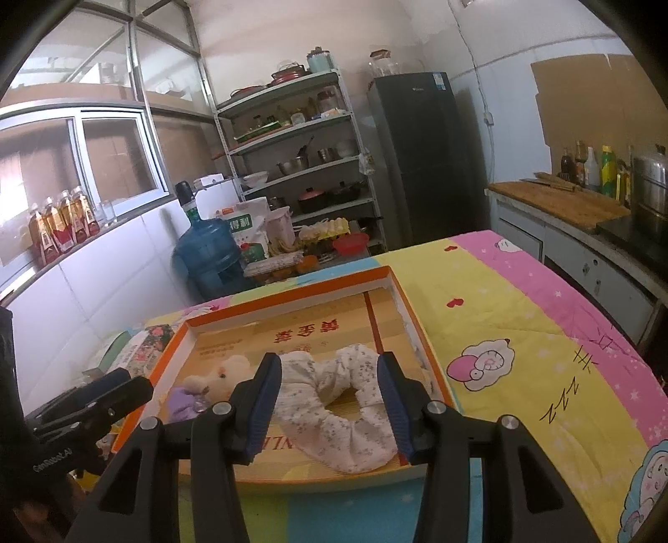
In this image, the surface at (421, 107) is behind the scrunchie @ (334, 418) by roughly 115.0 cm.
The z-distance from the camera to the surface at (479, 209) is 169.8 cm.
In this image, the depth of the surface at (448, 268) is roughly 31.1 cm.
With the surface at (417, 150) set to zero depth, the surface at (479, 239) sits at -112.4 cm.
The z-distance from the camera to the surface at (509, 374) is 15.6 cm.
